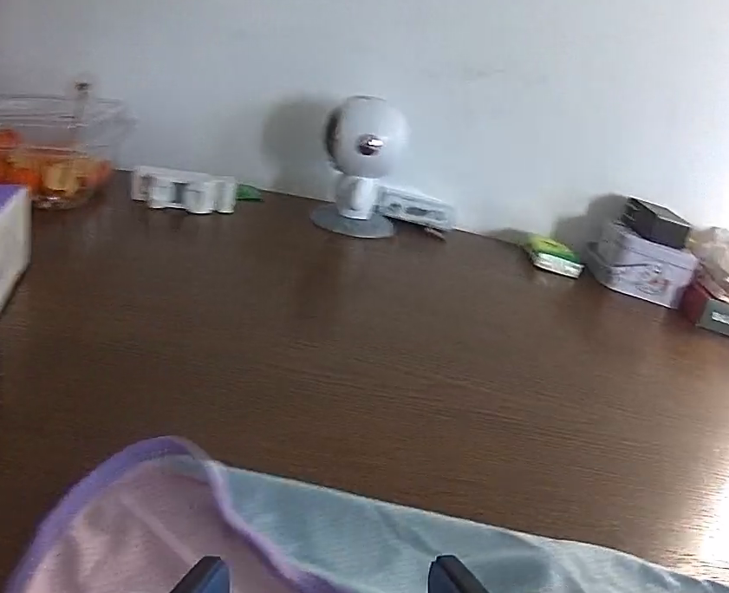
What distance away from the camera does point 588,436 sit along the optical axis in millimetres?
401

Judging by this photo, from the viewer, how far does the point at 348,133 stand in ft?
1.976

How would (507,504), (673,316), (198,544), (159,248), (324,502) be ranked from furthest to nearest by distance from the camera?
(673,316) > (159,248) > (507,504) > (324,502) > (198,544)

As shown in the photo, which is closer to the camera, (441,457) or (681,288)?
(441,457)

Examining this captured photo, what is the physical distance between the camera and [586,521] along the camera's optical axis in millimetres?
324

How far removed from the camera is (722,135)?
66.7cm

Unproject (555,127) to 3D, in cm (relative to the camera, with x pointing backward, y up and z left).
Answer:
(-68.8, 19.5, -21.2)

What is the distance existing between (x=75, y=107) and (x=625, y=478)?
0.636m

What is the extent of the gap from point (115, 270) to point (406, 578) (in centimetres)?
34.3

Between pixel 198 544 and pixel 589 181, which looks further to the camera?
pixel 589 181

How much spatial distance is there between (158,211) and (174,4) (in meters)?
0.252

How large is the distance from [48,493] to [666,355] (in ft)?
1.704

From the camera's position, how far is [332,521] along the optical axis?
0.905 ft

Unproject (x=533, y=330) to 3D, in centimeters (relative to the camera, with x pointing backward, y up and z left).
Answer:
(-52.8, -2.6, -14.1)

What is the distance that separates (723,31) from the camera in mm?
617

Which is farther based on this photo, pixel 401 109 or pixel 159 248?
pixel 401 109

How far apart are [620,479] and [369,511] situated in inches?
6.99

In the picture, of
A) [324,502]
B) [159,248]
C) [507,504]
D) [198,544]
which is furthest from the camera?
[159,248]

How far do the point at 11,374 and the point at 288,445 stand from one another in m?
0.171

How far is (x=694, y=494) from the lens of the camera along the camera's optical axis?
1.198ft

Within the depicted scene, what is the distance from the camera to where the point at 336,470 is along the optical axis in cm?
32.3

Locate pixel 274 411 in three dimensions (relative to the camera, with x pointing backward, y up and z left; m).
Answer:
(-0.360, -0.065, 0.051)

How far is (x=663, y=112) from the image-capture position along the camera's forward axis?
665mm
